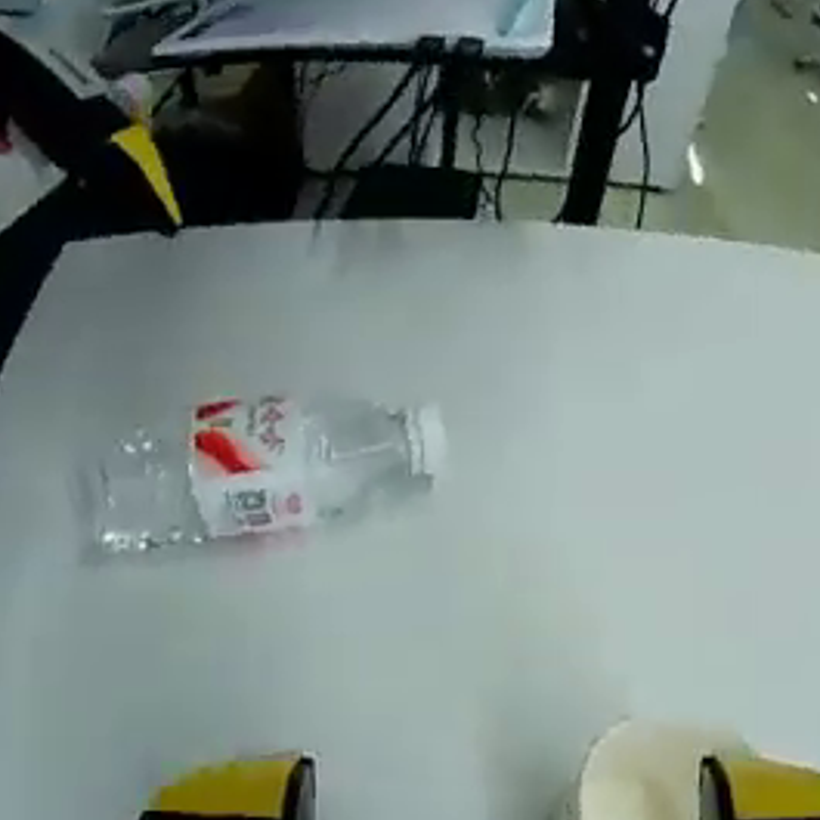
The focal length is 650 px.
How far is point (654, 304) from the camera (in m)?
0.429
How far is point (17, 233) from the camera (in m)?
0.707
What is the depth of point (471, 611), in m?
0.288
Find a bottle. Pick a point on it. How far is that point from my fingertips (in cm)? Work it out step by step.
Where the fingertips would meet: pixel (547, 732), depth ≈ 12.8 cm
Bottle: pixel (261, 465), depth ≈ 25.9 cm
Forward = object depth - fingertip depth = 25.9 - 12.8 = 13.1 cm
Right of the fingertips ≈ -10.7 cm
Down from the fingertips ≈ -5.6 cm
Straight-line distance = sqrt(forward^2 + right^2 + down^2) = sqrt(13.1^2 + (-10.7)^2 + (-5.6)^2) = 17.8 cm
